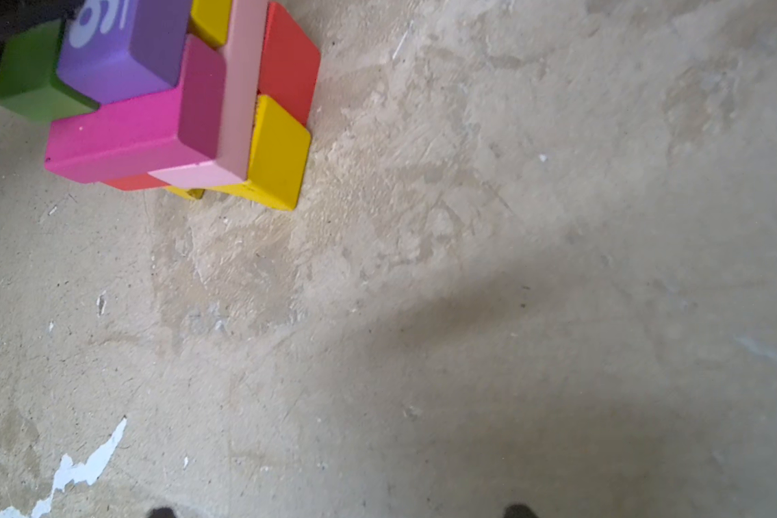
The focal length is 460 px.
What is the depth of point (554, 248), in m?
0.126
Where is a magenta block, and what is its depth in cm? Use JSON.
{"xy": [136, 134], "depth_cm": 12.5}
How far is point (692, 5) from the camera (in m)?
0.121
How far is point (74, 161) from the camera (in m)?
0.139
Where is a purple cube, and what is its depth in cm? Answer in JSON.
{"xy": [136, 33], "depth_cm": 11.0}
